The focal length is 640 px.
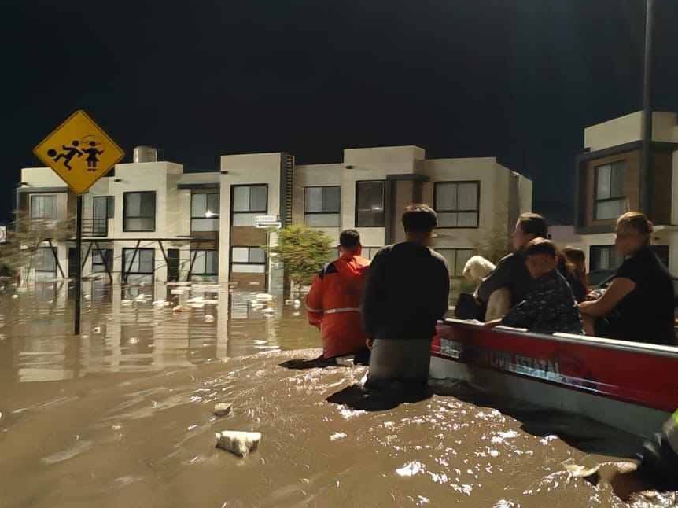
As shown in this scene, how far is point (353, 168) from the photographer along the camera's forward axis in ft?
106

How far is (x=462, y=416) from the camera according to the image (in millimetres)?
4641

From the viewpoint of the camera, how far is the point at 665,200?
21.6m

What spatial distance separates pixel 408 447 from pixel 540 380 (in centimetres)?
158

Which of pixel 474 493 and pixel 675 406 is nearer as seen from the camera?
pixel 474 493

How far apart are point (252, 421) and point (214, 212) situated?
33.0 m

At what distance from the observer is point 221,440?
3.87 m

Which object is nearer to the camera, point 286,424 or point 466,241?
point 286,424

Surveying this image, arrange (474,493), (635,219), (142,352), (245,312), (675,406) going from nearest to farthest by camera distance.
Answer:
(474,493)
(675,406)
(635,219)
(142,352)
(245,312)

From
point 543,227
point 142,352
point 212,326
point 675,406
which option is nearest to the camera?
point 675,406

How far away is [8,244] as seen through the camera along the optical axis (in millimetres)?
23008

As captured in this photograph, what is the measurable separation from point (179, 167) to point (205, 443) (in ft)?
116

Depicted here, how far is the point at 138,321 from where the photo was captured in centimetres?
1307

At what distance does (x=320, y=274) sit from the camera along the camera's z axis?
6.89 metres

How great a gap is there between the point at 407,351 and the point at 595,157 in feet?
68.8

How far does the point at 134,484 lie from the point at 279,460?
0.80 m

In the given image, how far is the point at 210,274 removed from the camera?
3685cm

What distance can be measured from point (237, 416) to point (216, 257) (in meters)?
32.9

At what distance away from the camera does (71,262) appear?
41.4 meters

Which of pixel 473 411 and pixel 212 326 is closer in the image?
pixel 473 411

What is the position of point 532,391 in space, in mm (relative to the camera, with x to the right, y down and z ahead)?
(1545, 1098, 5048)

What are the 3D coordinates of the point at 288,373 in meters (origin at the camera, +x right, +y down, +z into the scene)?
(-0.51, 1.21, 6.53)

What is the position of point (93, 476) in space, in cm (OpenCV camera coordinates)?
(-133, 121, 350)
